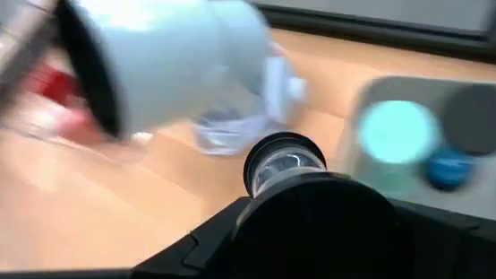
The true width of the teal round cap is 5 cm.
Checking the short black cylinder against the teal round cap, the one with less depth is the short black cylinder.
